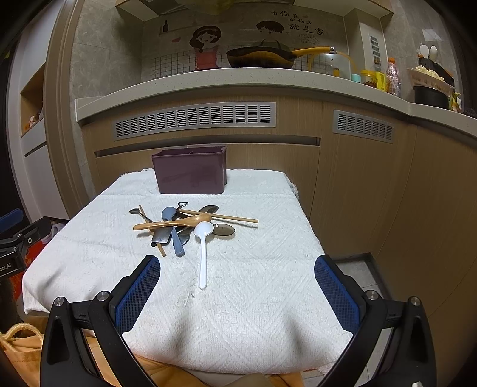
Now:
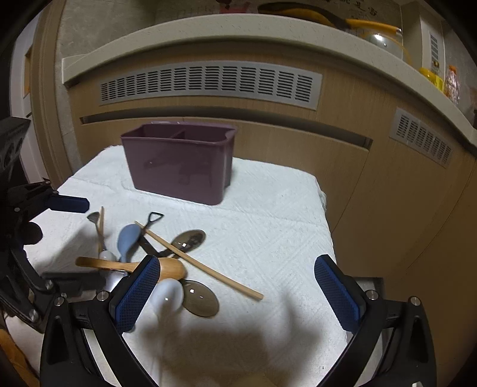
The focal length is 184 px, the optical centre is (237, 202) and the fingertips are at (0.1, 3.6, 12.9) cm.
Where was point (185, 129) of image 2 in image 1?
[193, 151]
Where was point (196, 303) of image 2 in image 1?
[220, 231]
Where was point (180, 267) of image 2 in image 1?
[209, 217]
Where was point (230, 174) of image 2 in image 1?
[226, 177]
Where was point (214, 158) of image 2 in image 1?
[216, 165]
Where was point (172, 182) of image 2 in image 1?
[187, 186]
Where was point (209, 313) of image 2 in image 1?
[230, 232]
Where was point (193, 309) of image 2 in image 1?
[219, 234]
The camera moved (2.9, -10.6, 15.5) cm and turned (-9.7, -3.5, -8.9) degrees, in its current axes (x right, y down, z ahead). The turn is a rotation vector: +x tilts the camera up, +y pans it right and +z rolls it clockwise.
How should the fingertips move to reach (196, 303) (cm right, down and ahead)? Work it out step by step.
Match in image 1: (220, 231)
Lens distortion: too large to triangulate
Depth by eye: about 15.6 cm
Right of the camera: about -4.0 cm
Down from the camera: about 9.8 cm
From the fingertips = (right, down, depth) - fingertips = (-4.0, 9.8, 15.6) - (0.1, 3.6, 12.9) = (-4.1, 6.2, 2.7) cm
Between the fingers? no
